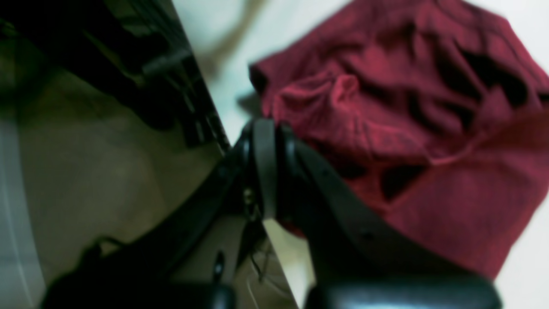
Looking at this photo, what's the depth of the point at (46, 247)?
approx. 110.9 centimetres

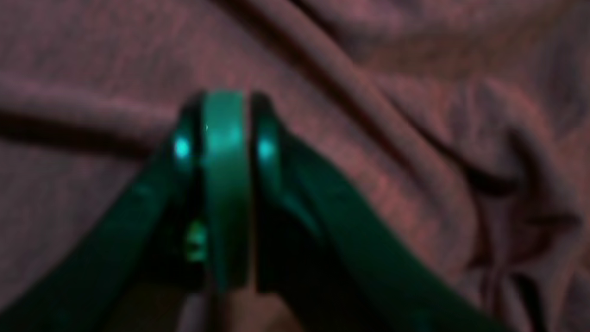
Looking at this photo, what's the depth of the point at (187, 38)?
approx. 12.6 centimetres

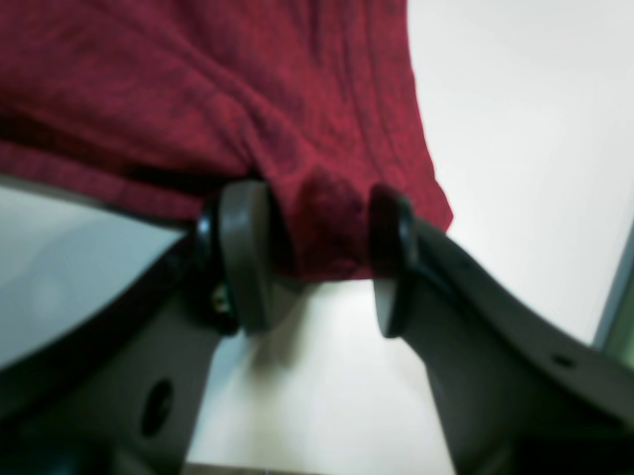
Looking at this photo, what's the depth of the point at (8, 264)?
approx. 9.6 centimetres

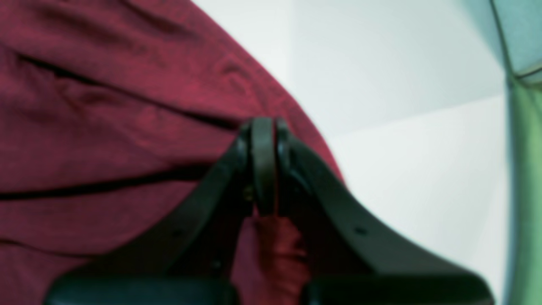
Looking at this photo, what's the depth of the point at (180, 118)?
approx. 12.5 centimetres

